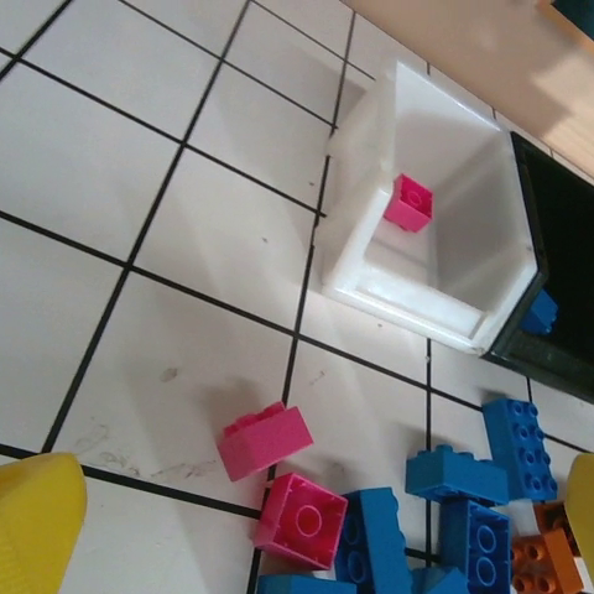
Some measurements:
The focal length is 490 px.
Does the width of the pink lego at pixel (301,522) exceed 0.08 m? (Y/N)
N

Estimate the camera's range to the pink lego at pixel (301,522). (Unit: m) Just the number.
0.218

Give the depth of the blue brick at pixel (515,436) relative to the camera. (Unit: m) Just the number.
0.314

